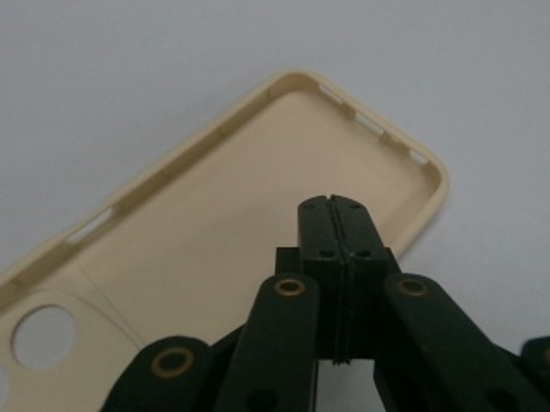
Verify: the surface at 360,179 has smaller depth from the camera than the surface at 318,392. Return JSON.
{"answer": false}
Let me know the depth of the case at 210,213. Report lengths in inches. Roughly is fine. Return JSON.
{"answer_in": 5}
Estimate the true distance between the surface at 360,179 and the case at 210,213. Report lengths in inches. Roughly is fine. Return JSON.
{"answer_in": 2}
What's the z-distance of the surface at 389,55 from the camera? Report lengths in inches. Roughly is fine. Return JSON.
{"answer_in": 7}
